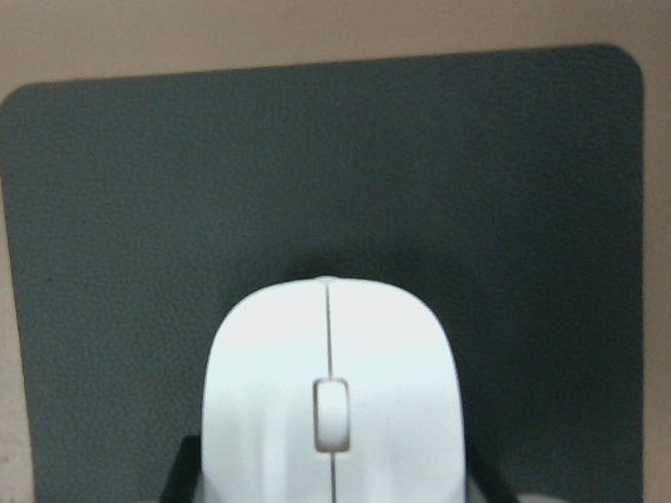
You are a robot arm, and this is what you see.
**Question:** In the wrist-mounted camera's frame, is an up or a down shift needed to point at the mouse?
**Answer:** Up

